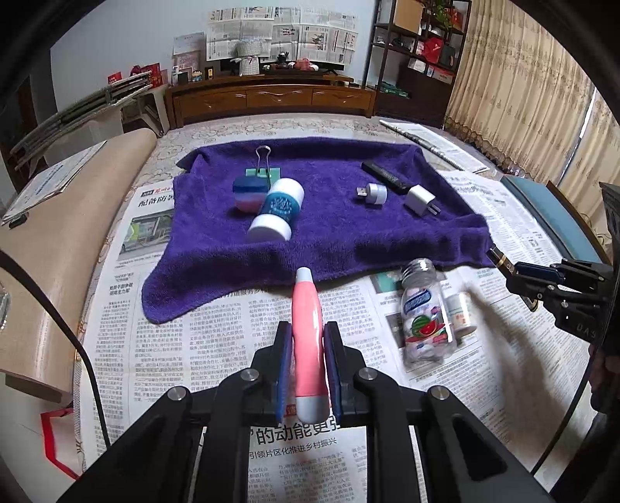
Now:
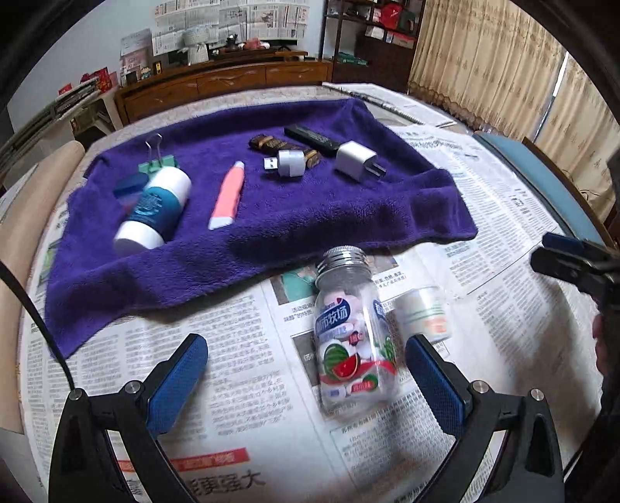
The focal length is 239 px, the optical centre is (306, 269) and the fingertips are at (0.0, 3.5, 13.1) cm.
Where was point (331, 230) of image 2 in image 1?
[413, 248]
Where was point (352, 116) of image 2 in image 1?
[413, 161]
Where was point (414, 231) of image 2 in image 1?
[459, 256]
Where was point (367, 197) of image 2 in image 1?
[432, 229]
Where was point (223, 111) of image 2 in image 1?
[314, 138]
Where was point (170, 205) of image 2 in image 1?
[295, 209]
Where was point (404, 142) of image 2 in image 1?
[452, 189]
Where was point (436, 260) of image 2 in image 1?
[471, 279]
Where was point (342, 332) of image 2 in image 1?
[426, 307]
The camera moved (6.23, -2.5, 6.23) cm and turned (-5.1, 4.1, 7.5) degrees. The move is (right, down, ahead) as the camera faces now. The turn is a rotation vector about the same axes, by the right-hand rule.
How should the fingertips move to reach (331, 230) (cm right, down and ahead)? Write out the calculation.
Same point in image 1: (413, 248)
Lens distortion: too large to triangulate
Estimated depth ≈ 14.1 cm
Right of the camera = (x − centre x) × depth / focal length = (331 − 306) × 14.1 / 239 = 1.5 cm
Down from the camera = (y − centre y) × depth / focal length = (230 − 269) × 14.1 / 239 = -2.3 cm
From the fingertips = (right, down, depth) − fingertips = (1.5, -2.3, 14.1) − (0.0, 3.5, 13.1) = (1.5, -5.8, 1.0) cm
Between the fingers? no
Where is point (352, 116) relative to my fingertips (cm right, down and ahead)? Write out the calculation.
Same point in image 1: (413, 161)
Lens distortion: too large to triangulate
Estimated depth ≈ 25.1 cm
Right of the camera ≈ 5.7 cm
Down from the camera ≈ -19.3 cm
From the fingertips = (right, down, depth) − fingertips = (5.7, -19.3, 25.1) − (0.0, 3.5, 13.1) = (5.7, -22.8, 12.0) cm
Between the fingers? no
